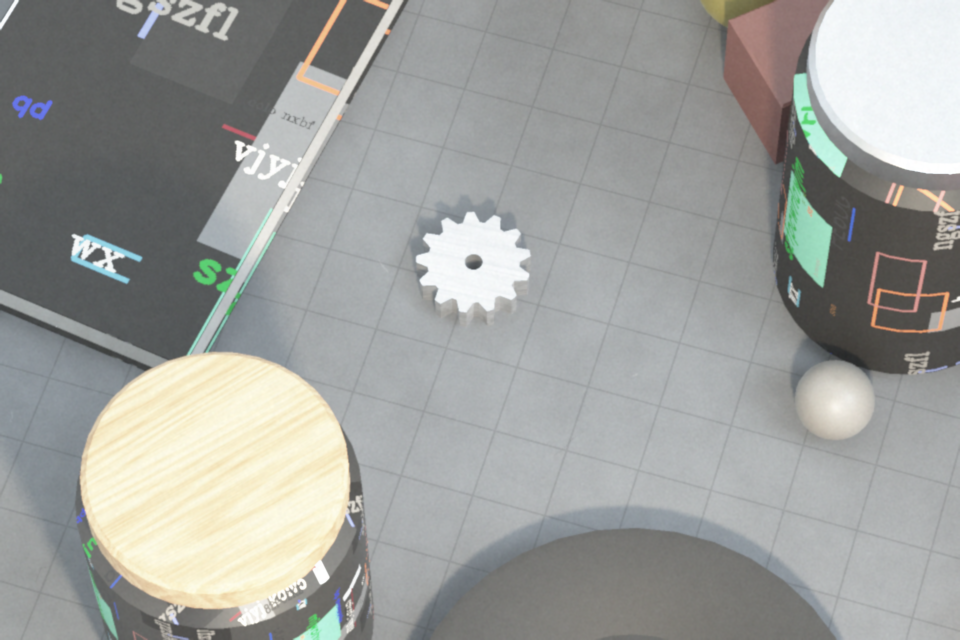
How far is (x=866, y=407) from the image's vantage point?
1215mm

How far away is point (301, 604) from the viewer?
3.600ft

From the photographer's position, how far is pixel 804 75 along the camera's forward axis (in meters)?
1.158

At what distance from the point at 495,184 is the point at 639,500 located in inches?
5.28

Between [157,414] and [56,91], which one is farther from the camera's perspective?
[56,91]

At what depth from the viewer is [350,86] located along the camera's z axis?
1.296m

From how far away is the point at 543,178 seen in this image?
1282 millimetres

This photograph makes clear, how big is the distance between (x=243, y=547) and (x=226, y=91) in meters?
0.249

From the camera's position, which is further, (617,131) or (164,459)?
(617,131)

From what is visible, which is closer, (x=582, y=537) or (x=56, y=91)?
(x=582, y=537)

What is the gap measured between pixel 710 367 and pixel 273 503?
8.50 inches

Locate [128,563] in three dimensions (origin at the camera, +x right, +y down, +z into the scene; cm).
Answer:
(-10.6, 7.3, 108.1)

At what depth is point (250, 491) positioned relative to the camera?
1.091 metres

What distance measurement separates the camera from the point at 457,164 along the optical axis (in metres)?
1.286

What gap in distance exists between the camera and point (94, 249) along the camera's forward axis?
125.0 centimetres

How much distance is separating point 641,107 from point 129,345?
0.207 m

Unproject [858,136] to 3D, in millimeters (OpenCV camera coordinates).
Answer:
(119, -58, 1127)
